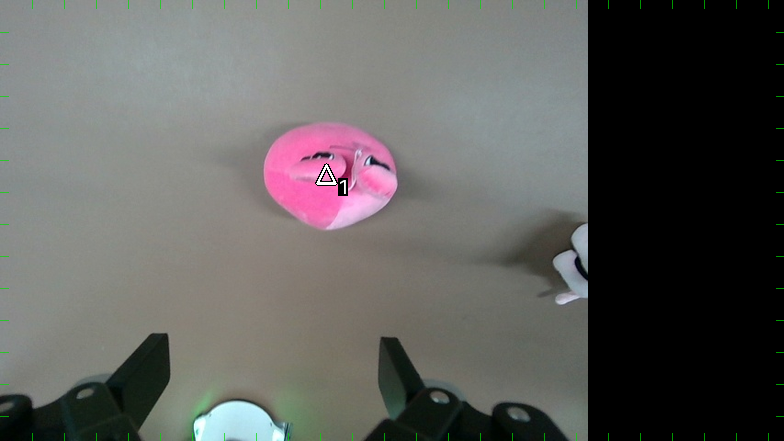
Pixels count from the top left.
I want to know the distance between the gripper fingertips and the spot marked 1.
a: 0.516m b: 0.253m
b
